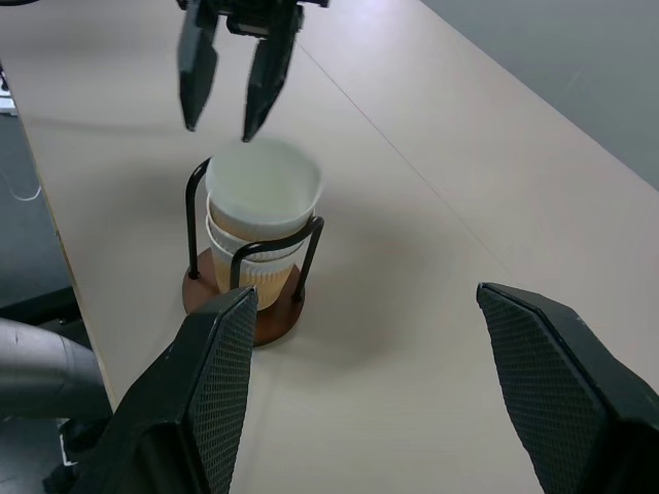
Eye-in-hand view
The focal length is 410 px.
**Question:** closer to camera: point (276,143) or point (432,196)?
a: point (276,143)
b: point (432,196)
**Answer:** a

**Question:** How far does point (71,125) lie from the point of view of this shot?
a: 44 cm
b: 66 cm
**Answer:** a

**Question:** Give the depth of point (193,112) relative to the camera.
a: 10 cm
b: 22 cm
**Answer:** b

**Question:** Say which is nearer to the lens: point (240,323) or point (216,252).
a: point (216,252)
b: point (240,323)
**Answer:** b

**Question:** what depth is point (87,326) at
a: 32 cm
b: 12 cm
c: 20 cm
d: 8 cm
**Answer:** a

